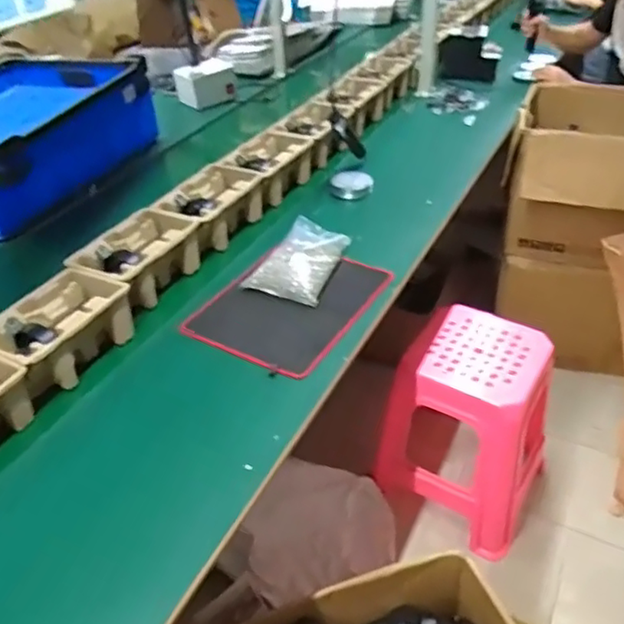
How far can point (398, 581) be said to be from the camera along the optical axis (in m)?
1.140

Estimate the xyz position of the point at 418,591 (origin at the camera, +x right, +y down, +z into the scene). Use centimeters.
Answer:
(20.1, 52.5, 114.9)

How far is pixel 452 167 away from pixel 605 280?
58.5 cm

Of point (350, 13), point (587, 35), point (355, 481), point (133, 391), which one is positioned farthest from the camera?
point (350, 13)

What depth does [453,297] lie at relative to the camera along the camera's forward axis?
6.816ft

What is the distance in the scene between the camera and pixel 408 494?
1559 mm

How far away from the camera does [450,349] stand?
1425 mm

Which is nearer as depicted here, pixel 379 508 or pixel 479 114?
pixel 379 508

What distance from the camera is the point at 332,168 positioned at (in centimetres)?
163.4

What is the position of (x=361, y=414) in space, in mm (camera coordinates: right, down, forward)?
(153, 317, 1893)

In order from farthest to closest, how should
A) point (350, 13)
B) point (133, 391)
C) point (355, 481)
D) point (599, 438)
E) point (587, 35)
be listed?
point (350, 13)
point (587, 35)
point (599, 438)
point (355, 481)
point (133, 391)

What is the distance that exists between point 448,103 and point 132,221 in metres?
1.089

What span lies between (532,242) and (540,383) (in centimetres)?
55.4

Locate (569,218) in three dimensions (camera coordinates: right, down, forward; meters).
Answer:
(0.724, -0.262, 1.718)

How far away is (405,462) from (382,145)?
0.845 metres

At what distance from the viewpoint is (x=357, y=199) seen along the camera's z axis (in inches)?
57.32

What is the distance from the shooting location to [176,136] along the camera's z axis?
1.802 m

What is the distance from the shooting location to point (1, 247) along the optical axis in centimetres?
133.7

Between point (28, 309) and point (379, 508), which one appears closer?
point (28, 309)

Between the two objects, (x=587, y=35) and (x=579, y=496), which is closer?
(x=579, y=496)

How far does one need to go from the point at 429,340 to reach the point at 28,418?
90.2cm

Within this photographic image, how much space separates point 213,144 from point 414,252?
2.947 feet

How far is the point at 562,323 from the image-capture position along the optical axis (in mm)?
1839
